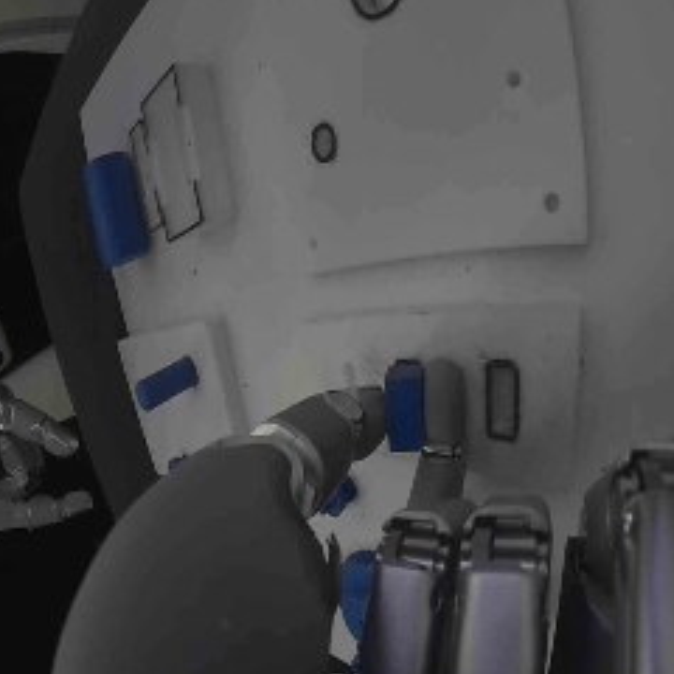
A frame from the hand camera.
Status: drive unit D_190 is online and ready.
- Estimate depth: the small blue peg at pixel (408, 408).
- 13.0cm
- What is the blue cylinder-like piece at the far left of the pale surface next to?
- It is next to a black outlined shape with a stepped edge.
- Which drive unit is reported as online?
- Drive unit D_190 is reported as online.
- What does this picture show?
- A robotic hand holds a small blue block between its fingers above a pale surface with outlined shapes and other blue pieces around.
- distance camera pixel (492, 71)
- 10.1cm
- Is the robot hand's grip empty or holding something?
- Holding something
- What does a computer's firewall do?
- Blocks unwanted network traffic
- What's the camera's distance to pixel (495, 470)?
- 13.0cm
- Which has the larger distance to the camera, pixel (18, 461) or pixel (186, 85)?
- pixel (18, 461)
